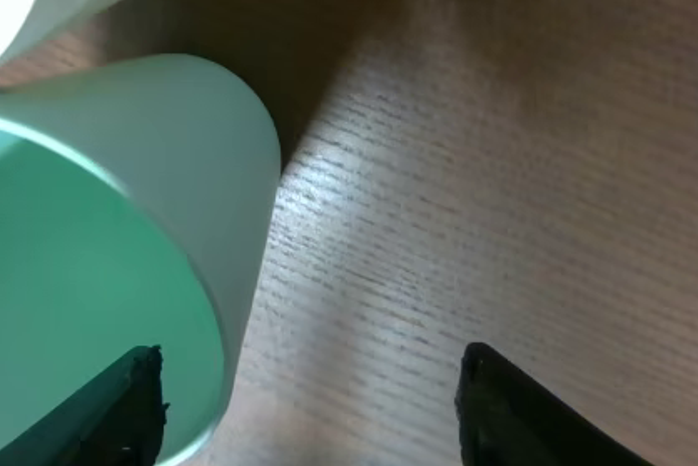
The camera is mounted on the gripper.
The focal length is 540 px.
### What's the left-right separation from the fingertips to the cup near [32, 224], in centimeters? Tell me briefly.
Around 6.6cm to the left.

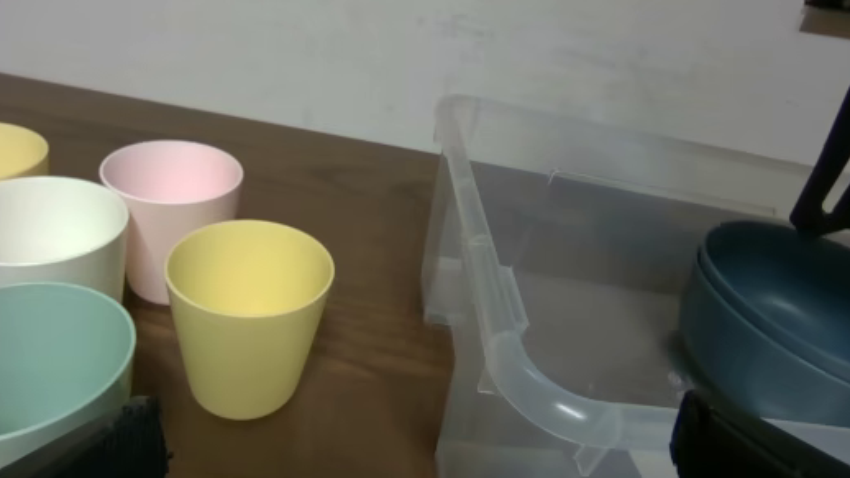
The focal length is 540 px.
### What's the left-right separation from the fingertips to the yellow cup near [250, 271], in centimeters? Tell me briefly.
Around 8.7cm to the left.

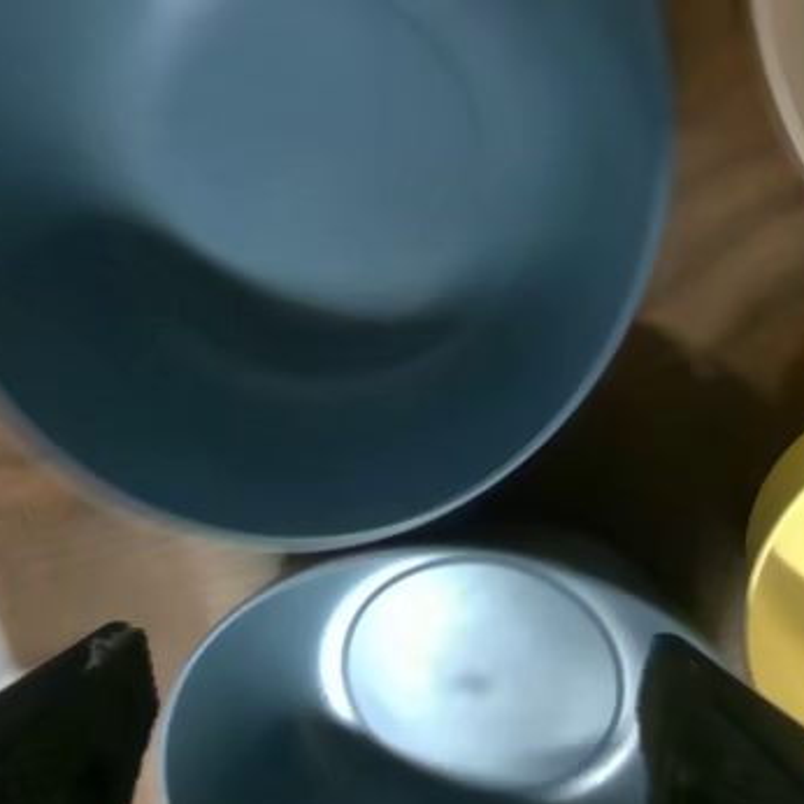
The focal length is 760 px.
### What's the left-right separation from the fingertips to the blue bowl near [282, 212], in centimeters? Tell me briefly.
Around 3.1cm to the left.

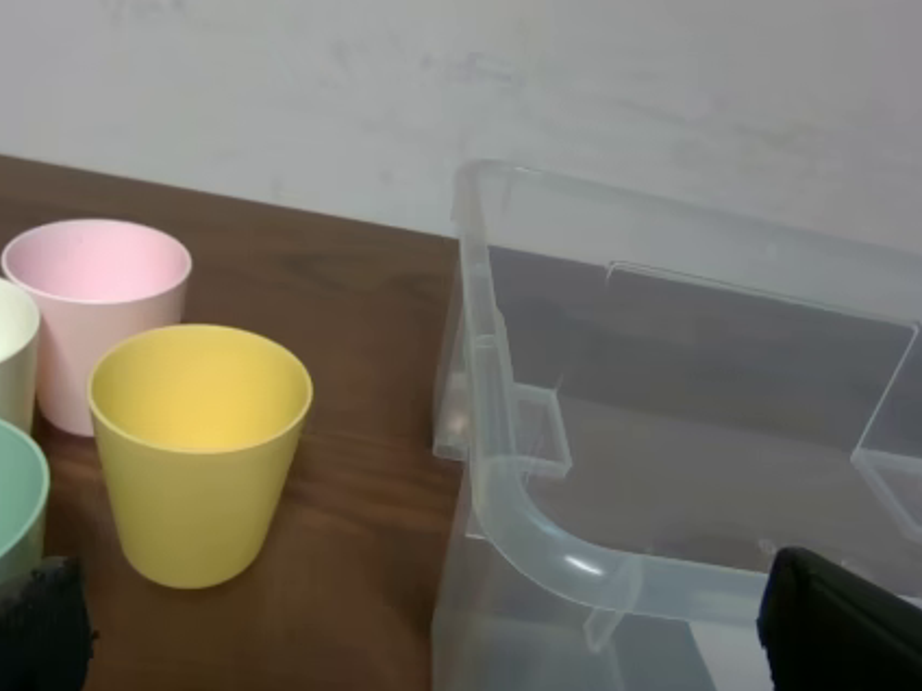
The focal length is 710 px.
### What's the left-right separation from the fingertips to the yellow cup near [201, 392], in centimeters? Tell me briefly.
Around 8.7cm to the left.

